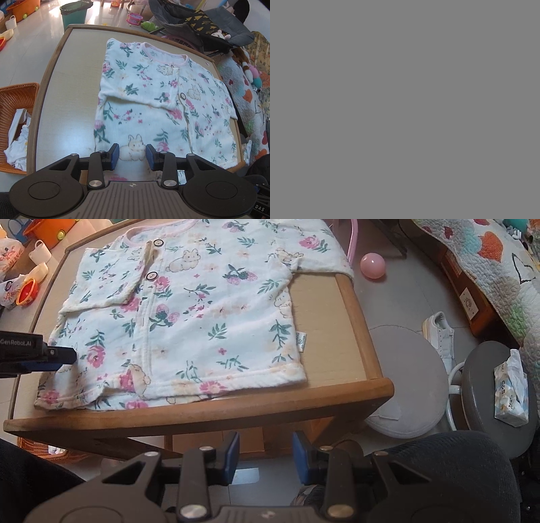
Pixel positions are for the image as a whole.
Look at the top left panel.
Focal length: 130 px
Input: Give the 3D distance separating the floral baby shirt seen at (162,104) and pixel (85,118). (in centimetres) Roughly is fine. Reply in plain English.
Output: My estimate is 13 cm.
Input: What depth does the camera see the floral baby shirt seen at (162,104) at in centimetres? Roughly is fine. Reply in plain English.
Output: Estimated at 21 cm.
Input: So how far away from us is the wooden desk seen at (67,87) in this picture in centimetres? Roughly is fine. Reply in plain English.
Output: It's roughly 18 cm from the lens.
Input: Tell me if pixel (131,27) is beyond 60 cm from the camera. (yes/no)
Output: yes
Input: Depth reading at pixel (58,104) in centimetres? Roughly is fine. Reply in plain English.
Output: Roughly 17 cm.
